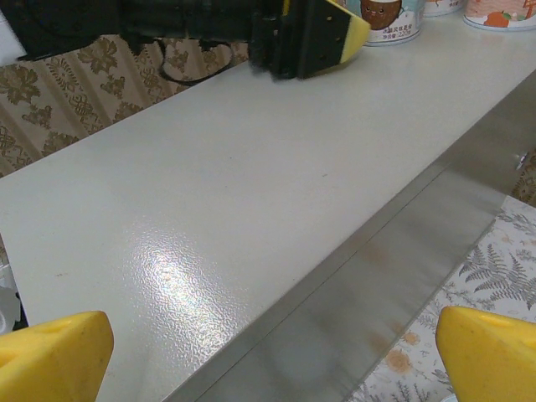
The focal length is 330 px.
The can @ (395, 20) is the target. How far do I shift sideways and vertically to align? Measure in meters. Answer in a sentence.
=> The move is 0.111 m right and 0.095 m up.
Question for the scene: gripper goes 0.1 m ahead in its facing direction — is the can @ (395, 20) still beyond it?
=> yes
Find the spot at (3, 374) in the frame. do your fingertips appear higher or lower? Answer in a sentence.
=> In the frame, the fingertips appear higher than the spot at (3, 374).
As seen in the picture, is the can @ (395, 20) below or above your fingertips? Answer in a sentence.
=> The can @ (395, 20) appears above the fingertips in the picture.
